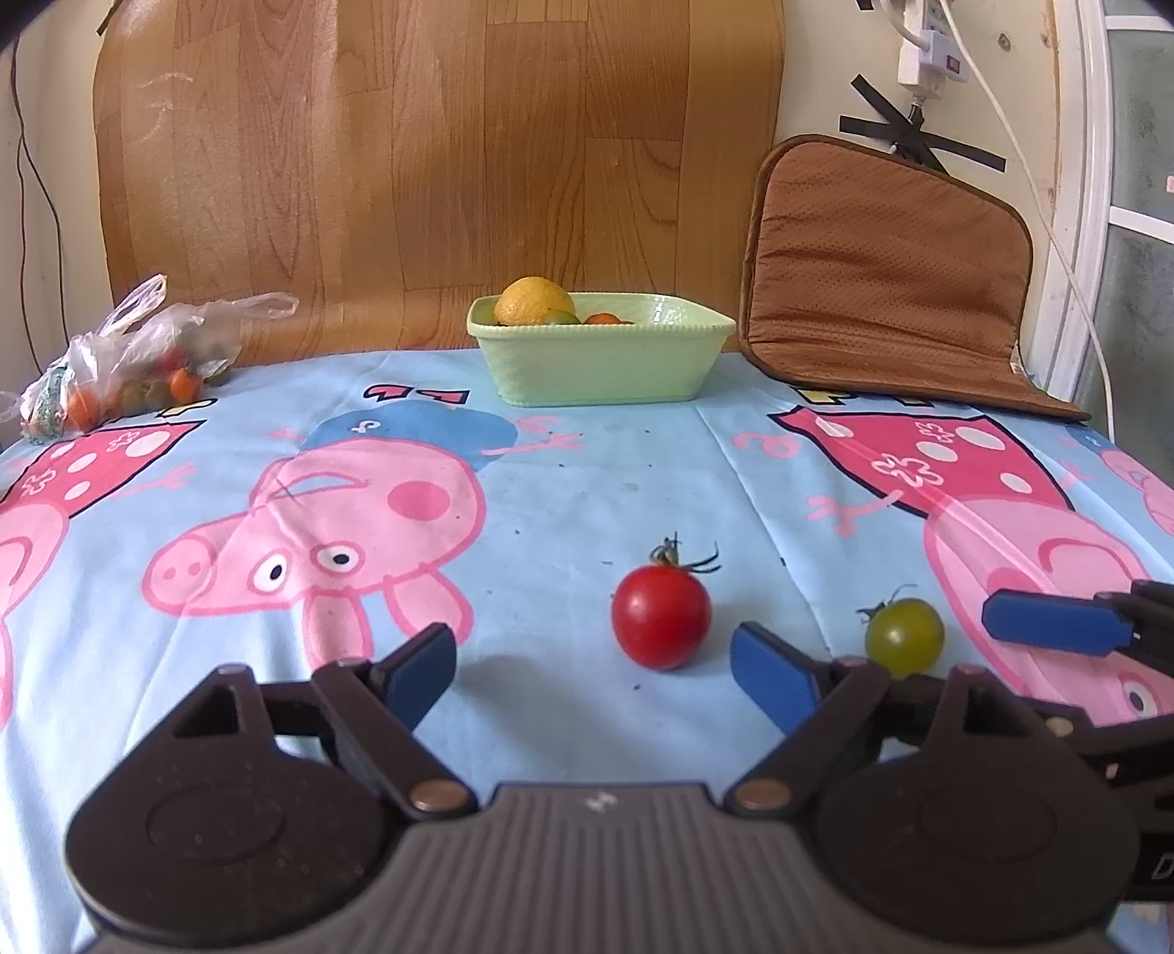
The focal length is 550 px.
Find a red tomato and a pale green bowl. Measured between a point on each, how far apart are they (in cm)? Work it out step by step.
Red tomato: pixel (661, 617), depth ≈ 14.7 cm
Pale green bowl: pixel (602, 360), depth ≈ 31.4 cm
Difference across the image ≈ 11.6 cm
Depth difference = 31.4 − 14.7 = 16.7 cm
Straight-line distance = √(difference across the image² + depth difference²) = √(11.6² + 16.7²) = 20.3 cm
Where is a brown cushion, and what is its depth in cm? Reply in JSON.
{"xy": [881, 272], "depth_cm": 46.8}
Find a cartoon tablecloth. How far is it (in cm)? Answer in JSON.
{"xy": [588, 485], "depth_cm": 25.0}
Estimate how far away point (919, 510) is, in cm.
23.4
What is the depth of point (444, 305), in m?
0.49
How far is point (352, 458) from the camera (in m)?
0.27
